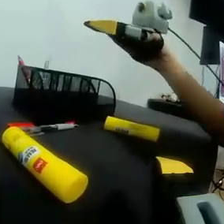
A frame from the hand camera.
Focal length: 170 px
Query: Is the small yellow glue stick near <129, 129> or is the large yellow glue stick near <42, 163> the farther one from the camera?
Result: The small yellow glue stick.
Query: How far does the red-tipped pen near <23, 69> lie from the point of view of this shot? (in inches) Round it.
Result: Roughly 13 inches.
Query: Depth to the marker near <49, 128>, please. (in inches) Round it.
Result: Roughly 10 inches.
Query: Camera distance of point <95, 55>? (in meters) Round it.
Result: Roughly 0.89 meters.
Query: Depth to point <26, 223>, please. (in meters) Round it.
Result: Roughly 0.08 meters.
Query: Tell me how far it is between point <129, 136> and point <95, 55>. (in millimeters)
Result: Roughly 675 millimeters.
